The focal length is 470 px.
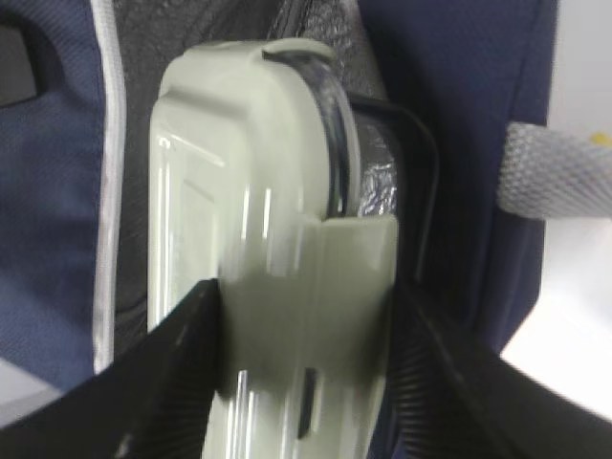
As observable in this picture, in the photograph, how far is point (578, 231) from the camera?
24.8 centimetres

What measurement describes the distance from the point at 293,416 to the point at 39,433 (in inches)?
2.26

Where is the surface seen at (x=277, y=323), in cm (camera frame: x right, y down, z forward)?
(-0.7, 2.4, 10.0)

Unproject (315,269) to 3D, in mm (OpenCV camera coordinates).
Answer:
(1, 11, 94)

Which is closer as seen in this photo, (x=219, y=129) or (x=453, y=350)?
(x=453, y=350)

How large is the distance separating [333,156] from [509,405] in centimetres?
5.2

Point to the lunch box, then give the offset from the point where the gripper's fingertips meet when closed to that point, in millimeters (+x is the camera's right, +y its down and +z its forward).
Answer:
[259,220], offset (-9, -24, -23)

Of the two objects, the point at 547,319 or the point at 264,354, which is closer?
the point at 264,354

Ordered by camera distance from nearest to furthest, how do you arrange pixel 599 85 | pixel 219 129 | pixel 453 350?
pixel 453 350
pixel 219 129
pixel 599 85

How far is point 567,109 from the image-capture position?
0.814 feet

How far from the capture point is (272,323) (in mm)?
100

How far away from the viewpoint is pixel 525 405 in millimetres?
67

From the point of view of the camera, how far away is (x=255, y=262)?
0.100 m

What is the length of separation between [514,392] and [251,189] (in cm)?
6.0

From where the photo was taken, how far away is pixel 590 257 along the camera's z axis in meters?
0.246

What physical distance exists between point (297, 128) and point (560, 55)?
21.7 cm

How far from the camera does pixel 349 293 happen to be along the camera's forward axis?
0.320 ft

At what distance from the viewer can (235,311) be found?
0.105 metres
